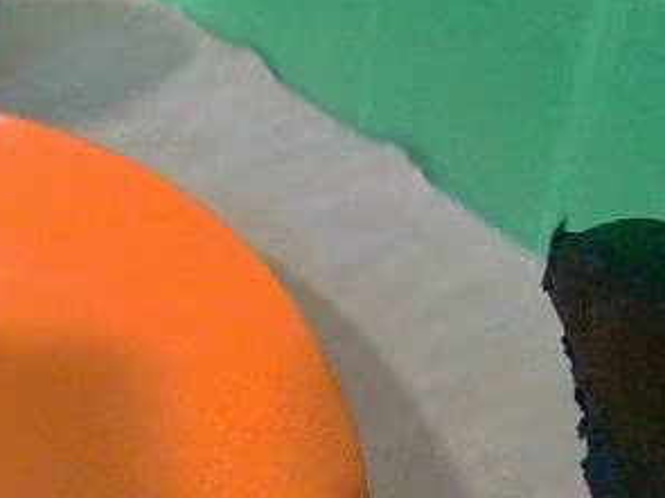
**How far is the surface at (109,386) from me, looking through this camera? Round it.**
Around 20 cm

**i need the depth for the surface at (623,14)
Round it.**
Around 21 cm

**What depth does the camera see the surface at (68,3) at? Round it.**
Around 40 cm

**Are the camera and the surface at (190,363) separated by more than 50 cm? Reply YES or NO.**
NO

